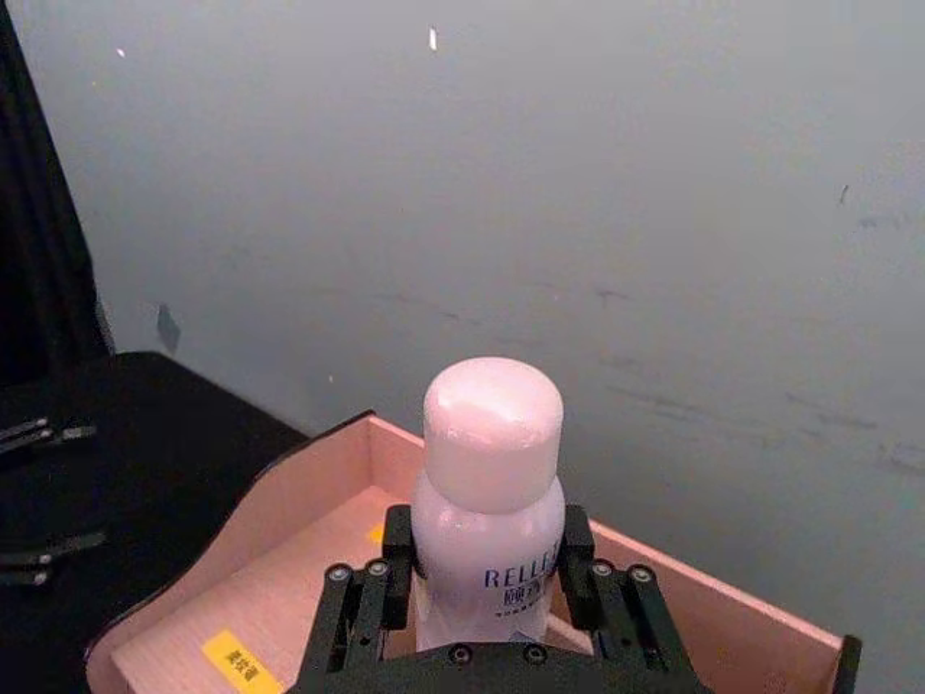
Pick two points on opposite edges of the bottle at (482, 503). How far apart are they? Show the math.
True span ≈ 3.8 cm
Edge pixels: (412, 504), (562, 502)
Apparent span = √((562 - 412)² + (504 - 502)²) = 150 px
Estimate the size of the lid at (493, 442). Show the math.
True span ≈ 3.7 cm
Edge pixels: (493, 357), (493, 512)
Apparent span = 512 - 357 = 155 px
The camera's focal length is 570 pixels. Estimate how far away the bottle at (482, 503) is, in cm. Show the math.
Depth = focal length × true span / apparent span = 570 × 3.8 / 150 = 14.4 cm
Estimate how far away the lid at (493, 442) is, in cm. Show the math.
Depth = focal length × true span / apparent span = 570 × 3.7 / 155 = 13.6 cm
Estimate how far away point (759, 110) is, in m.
0.256
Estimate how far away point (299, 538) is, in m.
0.344
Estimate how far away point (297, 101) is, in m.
0.450
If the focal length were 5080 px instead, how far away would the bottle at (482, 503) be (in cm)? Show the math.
Depth = focal length × true span / apparent span = 5080 × 3.8 / 150 = 128.7 cm
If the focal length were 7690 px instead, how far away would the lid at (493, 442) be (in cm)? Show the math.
Depth = focal length × true span / apparent span = 7690 × 3.7 / 155 = 183.6 cm
